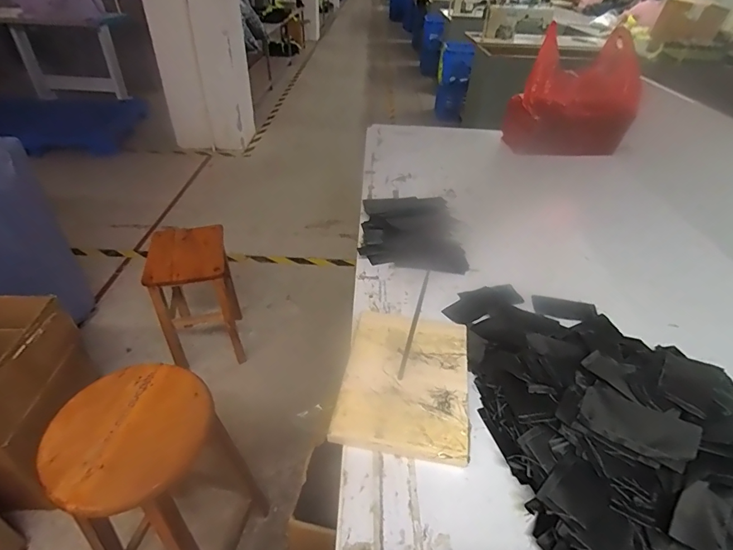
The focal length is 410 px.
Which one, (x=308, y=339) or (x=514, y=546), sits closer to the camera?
(x=514, y=546)

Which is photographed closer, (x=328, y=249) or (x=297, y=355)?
(x=297, y=355)

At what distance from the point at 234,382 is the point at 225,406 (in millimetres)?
97

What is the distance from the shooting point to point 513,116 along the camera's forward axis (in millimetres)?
1510

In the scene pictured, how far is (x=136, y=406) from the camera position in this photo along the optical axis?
0.786 meters

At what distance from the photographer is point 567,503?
1.476 feet

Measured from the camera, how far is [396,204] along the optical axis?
105.4 centimetres

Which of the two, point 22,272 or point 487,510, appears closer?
point 487,510

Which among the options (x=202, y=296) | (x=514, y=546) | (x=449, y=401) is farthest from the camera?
(x=202, y=296)

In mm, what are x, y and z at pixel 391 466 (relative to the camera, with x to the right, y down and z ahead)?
(32, 249, 536)

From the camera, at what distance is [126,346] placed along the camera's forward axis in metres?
1.660

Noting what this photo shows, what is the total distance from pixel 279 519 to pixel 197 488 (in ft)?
0.852

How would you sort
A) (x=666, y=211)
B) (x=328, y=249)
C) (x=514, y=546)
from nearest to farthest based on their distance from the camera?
1. (x=514, y=546)
2. (x=666, y=211)
3. (x=328, y=249)

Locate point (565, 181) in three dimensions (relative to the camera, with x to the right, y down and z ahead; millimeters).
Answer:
(754, -354, 1560)

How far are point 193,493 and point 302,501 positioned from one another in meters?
0.322

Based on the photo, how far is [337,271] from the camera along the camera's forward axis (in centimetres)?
209.3

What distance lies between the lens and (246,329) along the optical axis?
5.835 ft

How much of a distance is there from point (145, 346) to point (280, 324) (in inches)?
21.57

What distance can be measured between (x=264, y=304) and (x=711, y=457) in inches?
68.03

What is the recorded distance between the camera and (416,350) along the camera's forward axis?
2.207ft

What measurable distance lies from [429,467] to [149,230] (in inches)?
94.91

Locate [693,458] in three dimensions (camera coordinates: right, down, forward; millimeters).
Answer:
(355, 199, 447)

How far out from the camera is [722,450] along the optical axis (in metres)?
0.437
